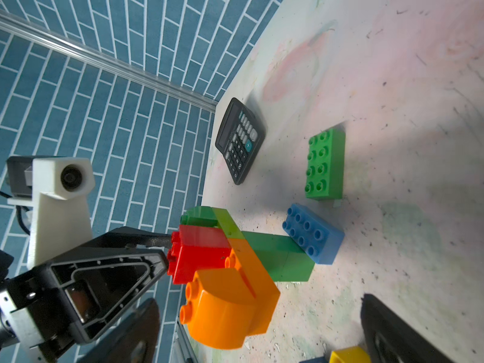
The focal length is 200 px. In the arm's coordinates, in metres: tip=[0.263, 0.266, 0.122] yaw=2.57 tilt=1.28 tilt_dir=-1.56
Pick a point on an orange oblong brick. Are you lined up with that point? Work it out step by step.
Orange oblong brick: pixel (218, 312)
Going straight down, the gripper lands at: (397, 304)
Error right in the picture ~ -0.030 m
Error up in the picture ~ -0.004 m
Picture right, in the arm's axes = (cos(yaw), sin(yaw)) = (cos(2.57), sin(2.57)) = (-0.841, 0.541)
Picture up, in the arm's axes = (-sin(yaw), cos(yaw)) = (-0.541, -0.841)
Move = error right * picture right + error up * picture up = -0.030 * (-0.841, 0.541) + (-0.004) * (-0.541, -0.841) = (0.027, -0.013) m
Goal = tip + move = (0.263, 0.266) + (0.027, -0.013) = (0.290, 0.253) m
Distance to move = sqrt(0.027**2 + (-0.013)**2) = 0.030 m
Lined up (within 0.02 m)? 0.030 >= 0.02, so no
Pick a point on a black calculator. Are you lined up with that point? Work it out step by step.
Black calculator: pixel (242, 132)
Going straight down, the gripper lands at: (397, 304)
Error right in the picture ~ -0.206 m
Error up in the picture ~ 0.284 m
Picture right, in the arm's axes = (cos(yaw), sin(yaw)) = (cos(2.57), sin(2.57)) = (-0.841, 0.541)
Picture up, in the arm's axes = (-sin(yaw), cos(yaw)) = (-0.541, -0.841)
Move = error right * picture right + error up * picture up = -0.206 * (-0.841, 0.541) + 0.284 * (-0.541, -0.841) = (0.020, -0.350) m
Goal = tip + move = (0.263, 0.266) + (0.020, -0.350) = (0.283, -0.084) m
Distance to move = sqrt(0.020**2 + (-0.350)**2) = 0.351 m
Lined up (within 0.02 m)? 0.351 >= 0.02, so no
